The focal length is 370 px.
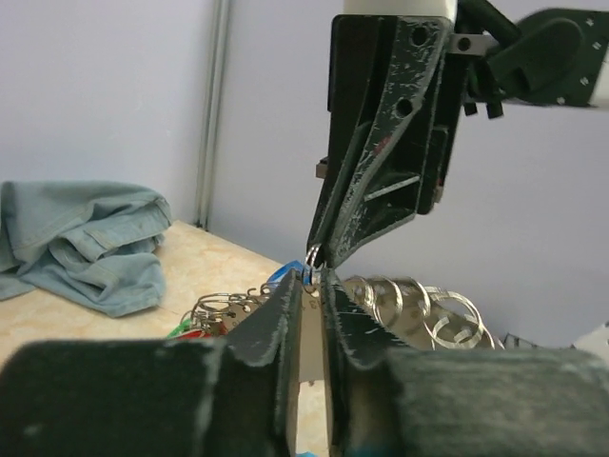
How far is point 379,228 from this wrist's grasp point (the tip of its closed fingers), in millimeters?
54

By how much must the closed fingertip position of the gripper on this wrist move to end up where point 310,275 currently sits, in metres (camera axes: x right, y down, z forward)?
(0.000, 0.000, 0.007)

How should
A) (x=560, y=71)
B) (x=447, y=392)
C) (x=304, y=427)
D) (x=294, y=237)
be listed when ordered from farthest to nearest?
(x=294, y=237) > (x=304, y=427) > (x=560, y=71) > (x=447, y=392)

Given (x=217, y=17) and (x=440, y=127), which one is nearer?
(x=440, y=127)

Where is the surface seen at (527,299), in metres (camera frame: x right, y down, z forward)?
(0.389, 0.125, 0.657)

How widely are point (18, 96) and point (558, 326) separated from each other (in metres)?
0.935

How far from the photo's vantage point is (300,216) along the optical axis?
0.828 metres

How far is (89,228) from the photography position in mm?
587

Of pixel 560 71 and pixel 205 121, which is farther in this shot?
pixel 205 121

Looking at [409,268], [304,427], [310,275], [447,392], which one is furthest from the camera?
[409,268]

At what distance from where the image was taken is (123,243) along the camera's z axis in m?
0.593

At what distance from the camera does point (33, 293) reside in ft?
1.770

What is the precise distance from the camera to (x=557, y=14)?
0.235 metres

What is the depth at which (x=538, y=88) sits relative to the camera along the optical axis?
24.8 centimetres

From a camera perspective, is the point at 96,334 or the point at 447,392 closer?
the point at 447,392

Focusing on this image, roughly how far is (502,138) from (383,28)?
52.7 centimetres

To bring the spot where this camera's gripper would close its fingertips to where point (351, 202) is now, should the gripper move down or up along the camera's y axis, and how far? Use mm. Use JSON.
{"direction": "up", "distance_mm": 31}

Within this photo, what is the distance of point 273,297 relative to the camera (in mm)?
109

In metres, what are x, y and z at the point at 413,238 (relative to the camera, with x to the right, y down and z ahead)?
(0.202, 0.018, 0.723)

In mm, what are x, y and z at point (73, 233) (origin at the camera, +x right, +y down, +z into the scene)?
(-366, 7, 571)

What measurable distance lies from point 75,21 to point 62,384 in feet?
2.325

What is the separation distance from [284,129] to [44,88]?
423 mm

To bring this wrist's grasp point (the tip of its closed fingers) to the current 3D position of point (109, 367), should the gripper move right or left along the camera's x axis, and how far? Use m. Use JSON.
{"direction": "left", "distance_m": 0.019}

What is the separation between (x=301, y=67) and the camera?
749 mm

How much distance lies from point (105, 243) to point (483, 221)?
0.635 meters

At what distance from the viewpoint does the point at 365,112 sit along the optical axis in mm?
178

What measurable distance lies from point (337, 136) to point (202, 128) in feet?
2.498
